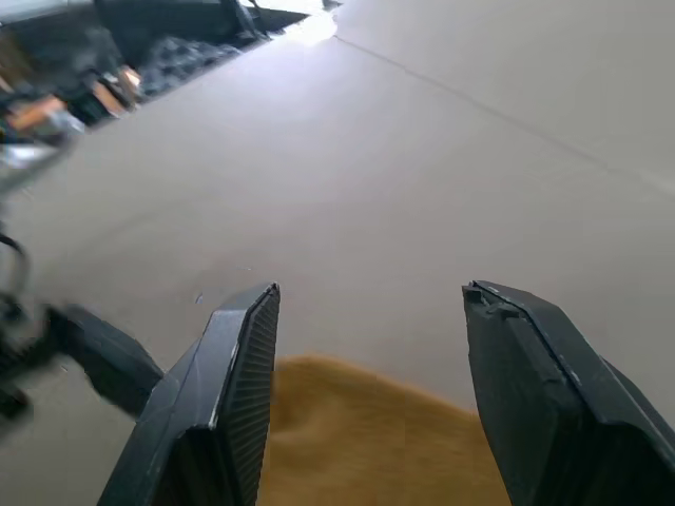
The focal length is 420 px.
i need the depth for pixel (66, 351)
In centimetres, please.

15.9 cm

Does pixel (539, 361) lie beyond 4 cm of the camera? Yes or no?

yes

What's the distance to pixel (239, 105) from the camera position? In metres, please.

0.449 m

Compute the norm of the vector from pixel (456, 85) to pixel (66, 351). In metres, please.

0.324 m

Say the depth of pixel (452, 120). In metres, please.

0.307 m

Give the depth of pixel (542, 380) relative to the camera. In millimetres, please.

62 mm

